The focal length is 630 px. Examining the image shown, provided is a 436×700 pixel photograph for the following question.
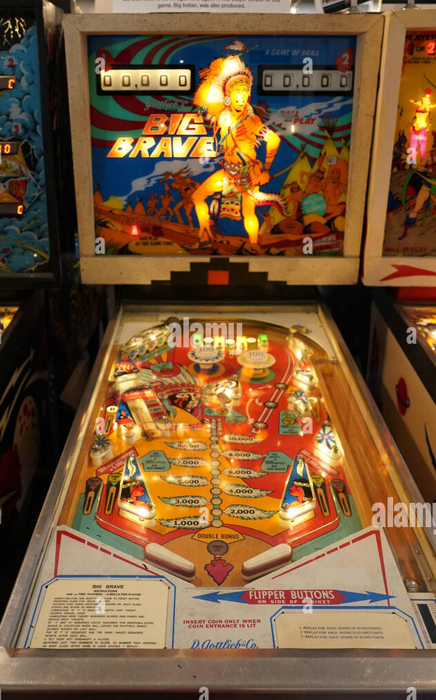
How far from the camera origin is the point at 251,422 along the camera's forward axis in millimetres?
1615

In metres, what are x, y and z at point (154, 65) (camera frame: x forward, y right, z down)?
(1.81, -0.18, -0.81)

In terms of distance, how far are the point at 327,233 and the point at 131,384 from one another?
0.77 metres

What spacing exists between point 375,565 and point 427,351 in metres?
0.73

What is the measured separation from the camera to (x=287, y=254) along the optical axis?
2.00 metres

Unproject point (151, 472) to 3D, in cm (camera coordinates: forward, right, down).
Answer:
(142, -15, 28)

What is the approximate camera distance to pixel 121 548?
121 centimetres

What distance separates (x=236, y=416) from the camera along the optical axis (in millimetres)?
1639

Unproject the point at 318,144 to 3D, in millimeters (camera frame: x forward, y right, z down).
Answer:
(1897, 296, -607)

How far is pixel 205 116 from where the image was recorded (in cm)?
187

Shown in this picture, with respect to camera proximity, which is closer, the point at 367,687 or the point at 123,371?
the point at 367,687

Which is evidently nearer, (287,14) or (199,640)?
(199,640)

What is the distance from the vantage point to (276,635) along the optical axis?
40.3 inches

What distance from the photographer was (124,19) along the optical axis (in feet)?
5.67

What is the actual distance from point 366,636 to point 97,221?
141 cm

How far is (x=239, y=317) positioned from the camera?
7.06ft

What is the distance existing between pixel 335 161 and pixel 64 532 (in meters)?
1.32

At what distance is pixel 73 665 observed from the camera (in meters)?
0.94

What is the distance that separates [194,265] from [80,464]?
798 mm

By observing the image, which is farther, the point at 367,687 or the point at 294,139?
the point at 294,139

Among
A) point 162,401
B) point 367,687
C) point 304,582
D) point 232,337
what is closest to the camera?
point 367,687

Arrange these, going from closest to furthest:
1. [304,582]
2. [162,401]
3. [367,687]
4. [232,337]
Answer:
1. [367,687]
2. [304,582]
3. [162,401]
4. [232,337]

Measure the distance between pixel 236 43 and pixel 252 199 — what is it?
429mm
